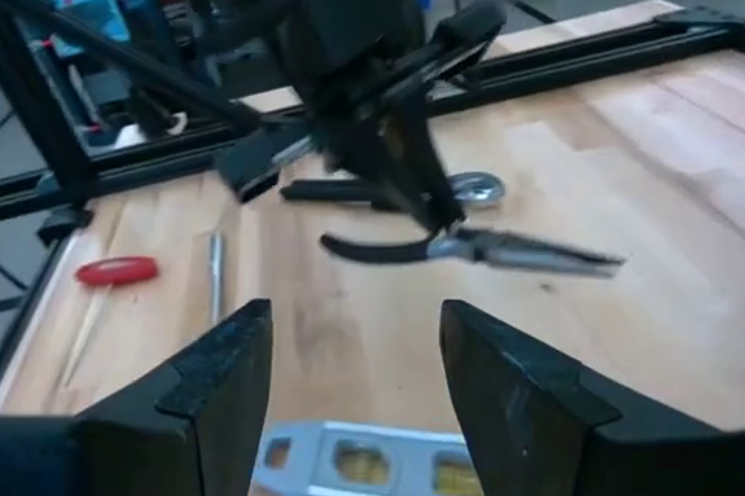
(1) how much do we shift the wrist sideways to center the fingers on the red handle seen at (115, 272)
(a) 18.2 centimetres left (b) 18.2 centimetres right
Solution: (a)
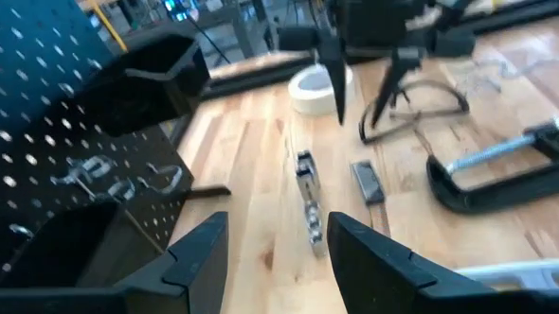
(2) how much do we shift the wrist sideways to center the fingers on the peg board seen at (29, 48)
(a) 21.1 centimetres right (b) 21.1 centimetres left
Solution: (b)
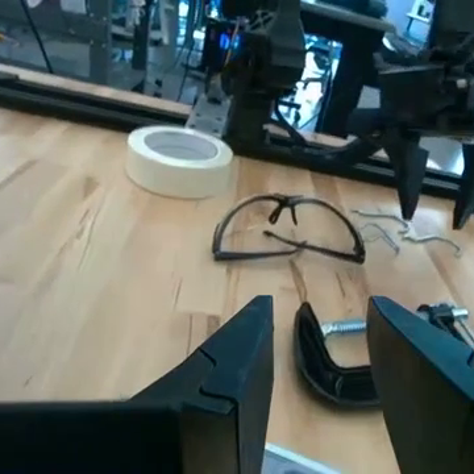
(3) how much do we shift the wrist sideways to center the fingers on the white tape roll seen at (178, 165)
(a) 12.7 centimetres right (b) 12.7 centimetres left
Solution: (b)
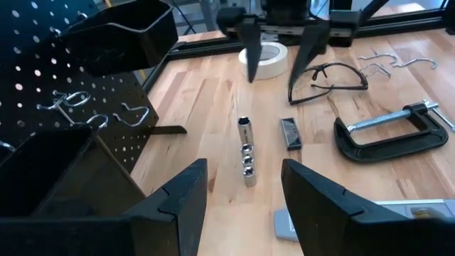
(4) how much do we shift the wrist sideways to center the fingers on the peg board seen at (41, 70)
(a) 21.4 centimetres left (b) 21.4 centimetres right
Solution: (a)
